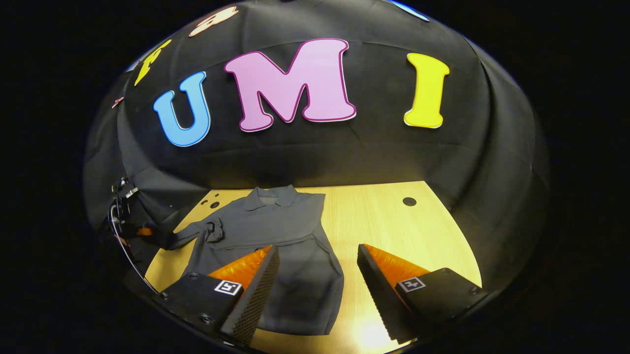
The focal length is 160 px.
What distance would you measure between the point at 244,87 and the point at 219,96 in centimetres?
9.8

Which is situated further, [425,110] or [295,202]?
[295,202]

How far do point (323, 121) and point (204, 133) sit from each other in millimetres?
435

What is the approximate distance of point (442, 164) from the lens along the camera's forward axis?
1.720 ft

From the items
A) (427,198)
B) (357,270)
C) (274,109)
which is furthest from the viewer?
(427,198)

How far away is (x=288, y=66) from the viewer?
31.2 cm

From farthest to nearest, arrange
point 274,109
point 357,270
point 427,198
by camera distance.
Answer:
point 427,198 → point 274,109 → point 357,270

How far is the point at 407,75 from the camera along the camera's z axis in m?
0.295

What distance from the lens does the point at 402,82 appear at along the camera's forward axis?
317 millimetres

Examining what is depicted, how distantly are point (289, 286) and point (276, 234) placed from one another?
197 mm

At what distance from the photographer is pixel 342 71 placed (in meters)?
0.318

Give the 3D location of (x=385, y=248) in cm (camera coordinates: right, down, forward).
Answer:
(19.5, 21.7, 37.9)

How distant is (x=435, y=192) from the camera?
63.1 cm

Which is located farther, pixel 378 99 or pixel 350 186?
pixel 350 186

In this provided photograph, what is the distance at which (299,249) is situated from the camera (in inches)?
16.13

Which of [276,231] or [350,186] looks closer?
[276,231]

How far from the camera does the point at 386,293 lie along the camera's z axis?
0.214ft

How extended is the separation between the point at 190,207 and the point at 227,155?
55.9cm

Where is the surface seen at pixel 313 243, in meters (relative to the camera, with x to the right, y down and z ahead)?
(-0.007, 0.206, 0.424)

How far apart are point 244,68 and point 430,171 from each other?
2.674 feet

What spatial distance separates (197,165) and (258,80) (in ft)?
1.731

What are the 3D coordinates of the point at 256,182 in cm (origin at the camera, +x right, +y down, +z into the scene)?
(-26.8, 0.9, 68.0)

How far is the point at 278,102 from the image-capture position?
1.284 feet
